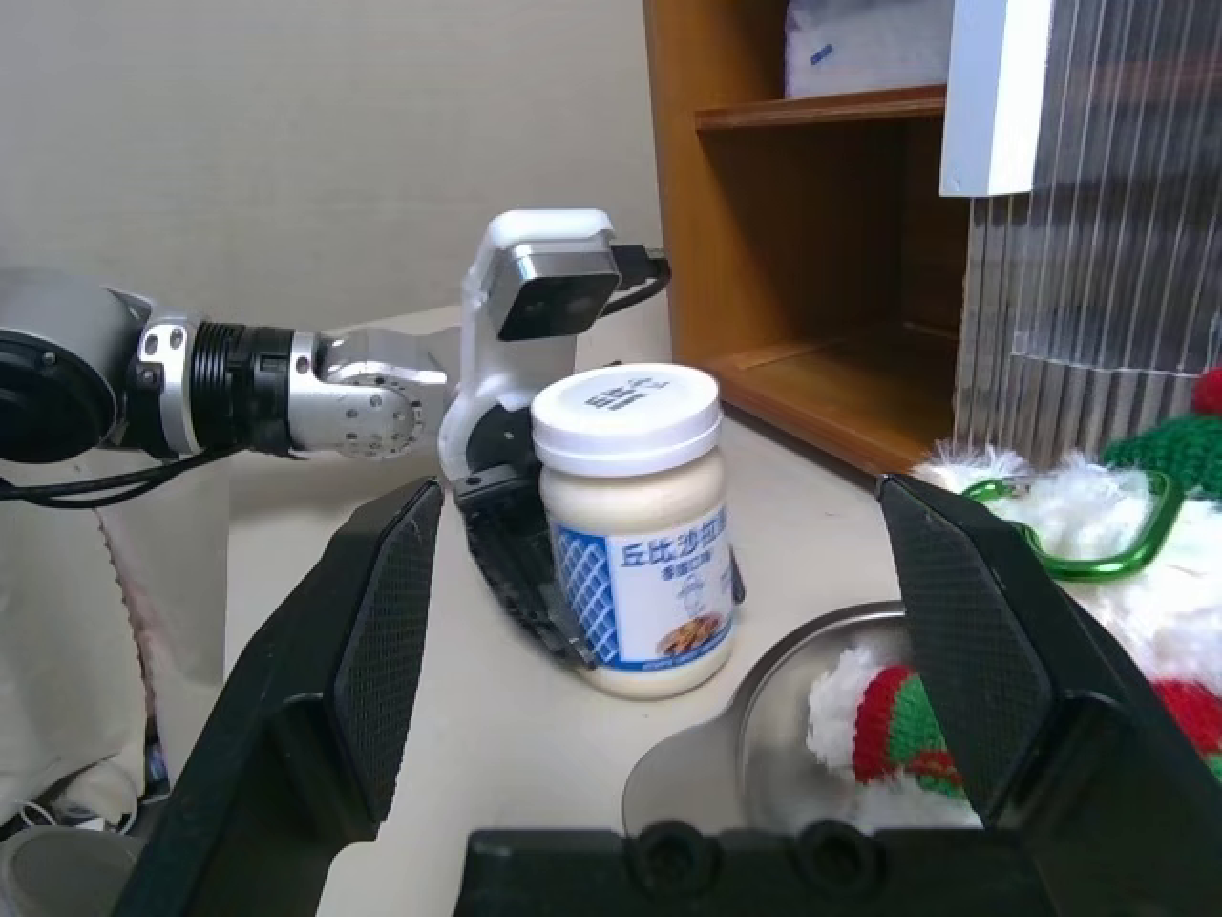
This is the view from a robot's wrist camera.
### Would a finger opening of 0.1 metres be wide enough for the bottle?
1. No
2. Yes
2

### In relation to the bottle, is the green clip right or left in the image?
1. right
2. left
1

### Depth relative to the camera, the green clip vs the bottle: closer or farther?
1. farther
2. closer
2

